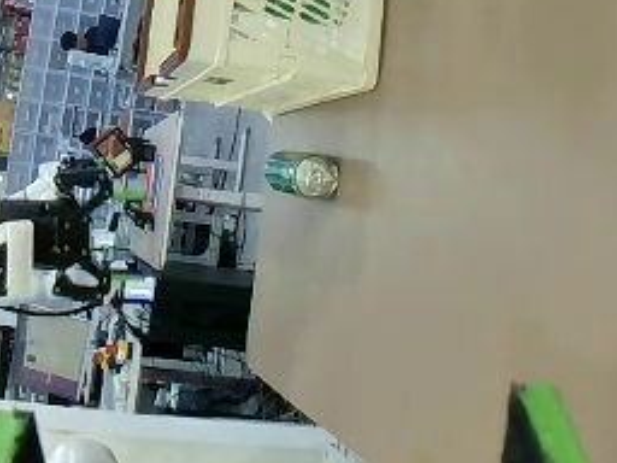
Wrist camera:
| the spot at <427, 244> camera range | 2.4 feet. |
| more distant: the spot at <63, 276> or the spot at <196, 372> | The spot at <196, 372>. |
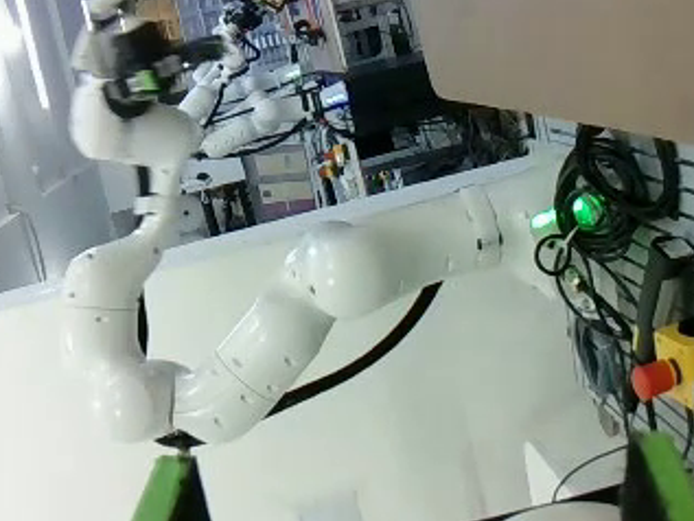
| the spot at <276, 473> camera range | 7.0 feet. |
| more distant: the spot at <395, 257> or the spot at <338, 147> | The spot at <338, 147>. |
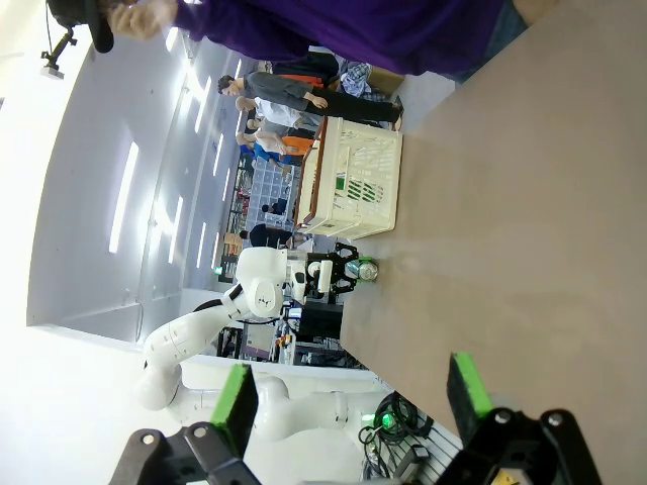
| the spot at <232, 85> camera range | 10.0 feet. |
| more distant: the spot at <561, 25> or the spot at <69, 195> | The spot at <69, 195>. |
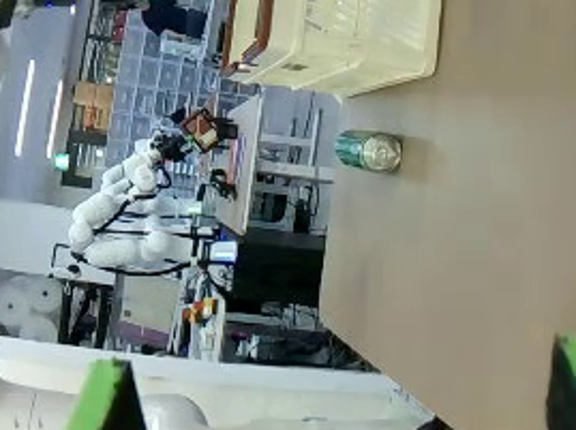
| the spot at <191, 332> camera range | 11.9 feet. |
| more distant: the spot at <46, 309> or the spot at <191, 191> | The spot at <46, 309>. |
